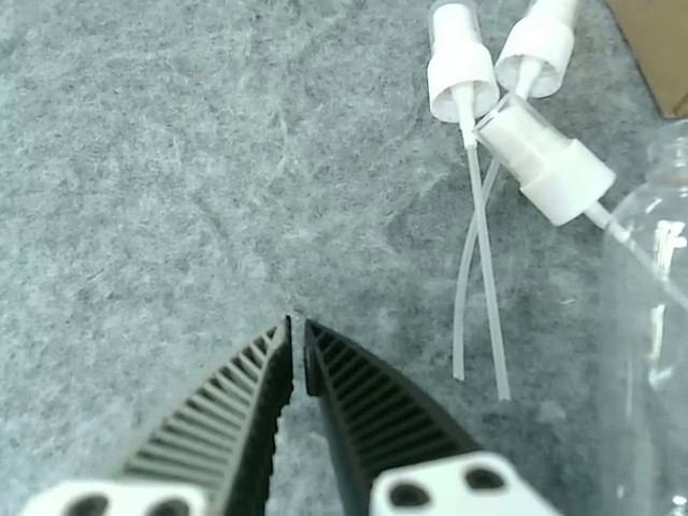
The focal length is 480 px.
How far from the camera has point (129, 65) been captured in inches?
7.98

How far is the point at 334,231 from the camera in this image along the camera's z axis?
170mm

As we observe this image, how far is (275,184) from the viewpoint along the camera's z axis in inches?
7.03

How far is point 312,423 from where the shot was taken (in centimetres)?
15.7

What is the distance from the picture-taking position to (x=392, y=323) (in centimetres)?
16.0

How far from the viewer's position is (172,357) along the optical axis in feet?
0.556

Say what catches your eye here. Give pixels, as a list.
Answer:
- clear bottle (649,280)

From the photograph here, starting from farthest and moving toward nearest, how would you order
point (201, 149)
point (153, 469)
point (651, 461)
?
point (201, 149) → point (651, 461) → point (153, 469)

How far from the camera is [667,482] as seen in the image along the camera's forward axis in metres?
0.131

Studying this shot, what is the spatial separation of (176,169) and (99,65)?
0.210 ft

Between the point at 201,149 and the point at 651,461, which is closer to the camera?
the point at 651,461

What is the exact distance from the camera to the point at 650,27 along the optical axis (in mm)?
163

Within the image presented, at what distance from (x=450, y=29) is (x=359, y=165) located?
0.055 m

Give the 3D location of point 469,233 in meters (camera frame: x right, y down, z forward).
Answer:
(0.042, -0.009, 0.160)

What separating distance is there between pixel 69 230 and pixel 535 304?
17.2cm

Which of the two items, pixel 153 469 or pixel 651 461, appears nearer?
pixel 153 469

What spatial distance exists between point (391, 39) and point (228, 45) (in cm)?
6.6

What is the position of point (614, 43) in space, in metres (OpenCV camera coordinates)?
(0.098, -0.079, 0.175)
